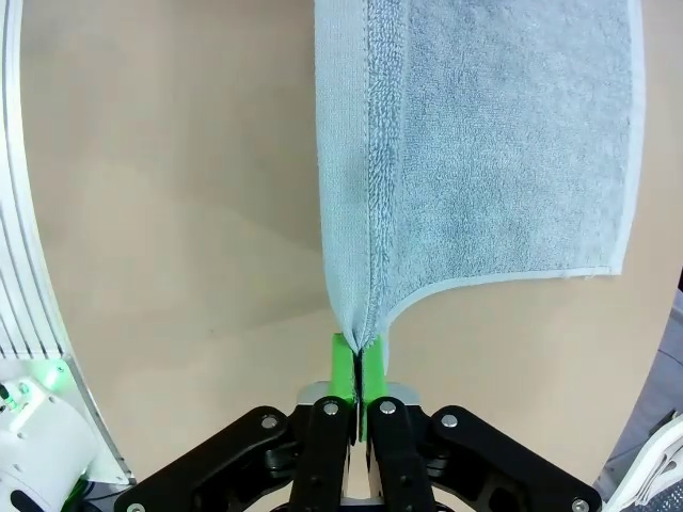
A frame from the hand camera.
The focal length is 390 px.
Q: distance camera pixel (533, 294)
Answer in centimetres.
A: Estimated at 28.6 cm.
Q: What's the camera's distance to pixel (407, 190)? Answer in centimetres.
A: About 24.1 cm from the camera.
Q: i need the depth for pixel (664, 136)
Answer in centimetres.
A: It's about 25.5 cm away.
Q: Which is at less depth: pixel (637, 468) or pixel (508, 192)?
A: Pixel (508, 192).
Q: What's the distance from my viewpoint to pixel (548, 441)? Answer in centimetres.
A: I'd estimate 36.4 cm.
